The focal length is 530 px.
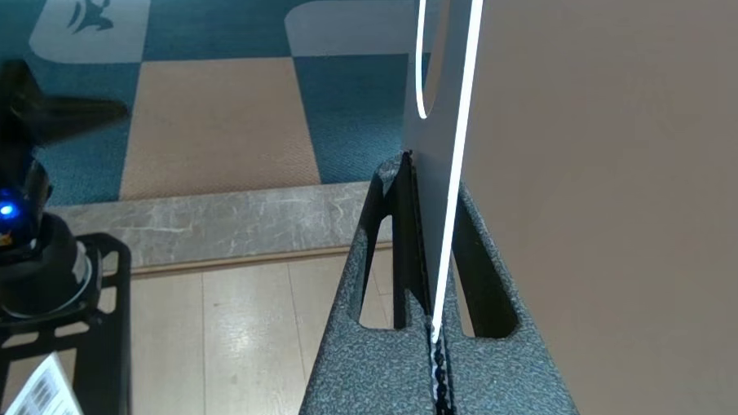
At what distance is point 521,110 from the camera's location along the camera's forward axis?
2.285 feet

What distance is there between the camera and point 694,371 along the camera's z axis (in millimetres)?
391

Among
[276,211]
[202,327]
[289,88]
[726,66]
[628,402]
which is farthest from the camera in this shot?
[289,88]

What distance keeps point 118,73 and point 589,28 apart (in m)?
1.657

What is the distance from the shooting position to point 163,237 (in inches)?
50.10

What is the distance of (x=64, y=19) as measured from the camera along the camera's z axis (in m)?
1.989

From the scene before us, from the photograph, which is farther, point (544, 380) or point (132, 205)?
point (132, 205)

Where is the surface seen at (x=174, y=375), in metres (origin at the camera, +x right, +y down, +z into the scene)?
(-0.390, 0.336, 1.057)

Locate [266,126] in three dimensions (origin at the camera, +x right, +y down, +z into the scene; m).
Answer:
(-0.321, -0.252, 1.639)

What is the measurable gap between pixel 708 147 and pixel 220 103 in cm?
153.5

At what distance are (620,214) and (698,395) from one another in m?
0.164

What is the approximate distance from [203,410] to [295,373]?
0.189 metres

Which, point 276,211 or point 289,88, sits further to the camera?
point 289,88

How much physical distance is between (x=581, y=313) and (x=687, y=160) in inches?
8.40

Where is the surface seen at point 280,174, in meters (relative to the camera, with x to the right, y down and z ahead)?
(-0.250, -0.096, 1.493)

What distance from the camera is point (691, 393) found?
39.5 cm

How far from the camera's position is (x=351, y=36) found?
209.4 cm

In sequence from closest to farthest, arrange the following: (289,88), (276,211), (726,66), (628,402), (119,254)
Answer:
(726,66) → (628,402) → (119,254) → (276,211) → (289,88)

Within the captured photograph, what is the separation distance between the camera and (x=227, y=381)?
3.474 ft

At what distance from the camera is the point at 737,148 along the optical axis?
351 millimetres

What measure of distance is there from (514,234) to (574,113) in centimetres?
20.8

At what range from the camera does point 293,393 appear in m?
1.053
